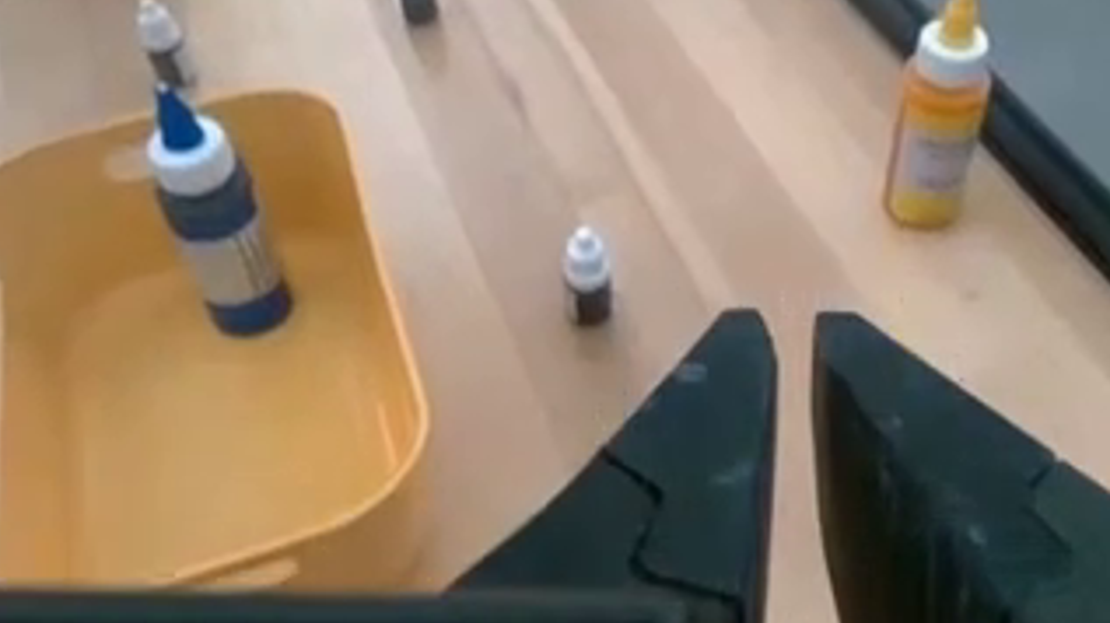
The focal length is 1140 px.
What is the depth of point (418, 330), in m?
0.472
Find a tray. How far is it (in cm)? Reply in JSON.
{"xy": [208, 456], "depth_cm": 42.7}
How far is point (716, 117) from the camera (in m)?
0.562
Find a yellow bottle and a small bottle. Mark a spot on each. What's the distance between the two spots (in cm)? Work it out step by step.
Yellow bottle: at (947, 75), depth ≈ 45.2 cm
Small bottle: at (208, 201), depth ≈ 41.4 cm
Difference in the image plane ≈ 28.2 cm
Depth difference = 45.2 - 41.4 = 3.8 cm
Total distance = √(difference in the image plane² + depth difference²) = √(28.2² + 3.8²) = 28.5 cm
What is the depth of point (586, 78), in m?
0.584
